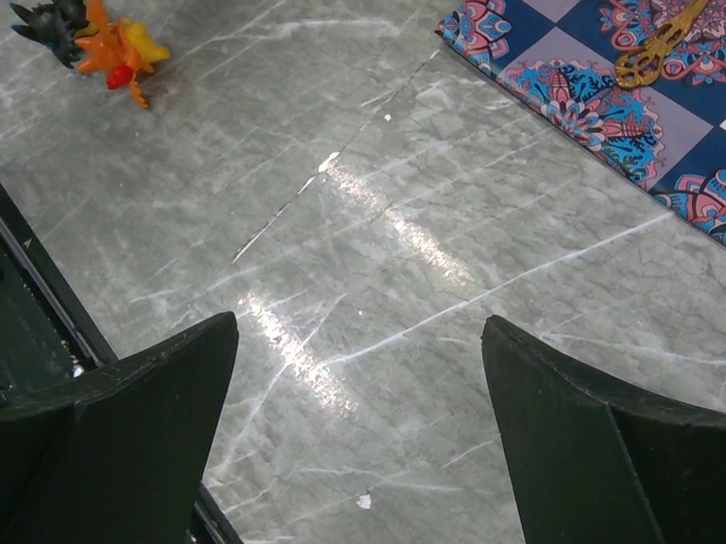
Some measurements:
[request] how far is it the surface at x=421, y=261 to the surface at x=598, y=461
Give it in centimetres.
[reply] It comes to 21.0 centimetres.
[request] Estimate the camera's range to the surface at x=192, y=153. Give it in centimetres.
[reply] Roughly 34.2 centimetres.
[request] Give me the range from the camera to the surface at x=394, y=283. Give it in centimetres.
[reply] Roughly 27.8 centimetres from the viewpoint.
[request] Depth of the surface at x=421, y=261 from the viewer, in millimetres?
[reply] The depth is 278 millimetres.
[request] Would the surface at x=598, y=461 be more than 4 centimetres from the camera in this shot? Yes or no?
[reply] Yes
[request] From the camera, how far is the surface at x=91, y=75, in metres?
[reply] 0.390 metres.
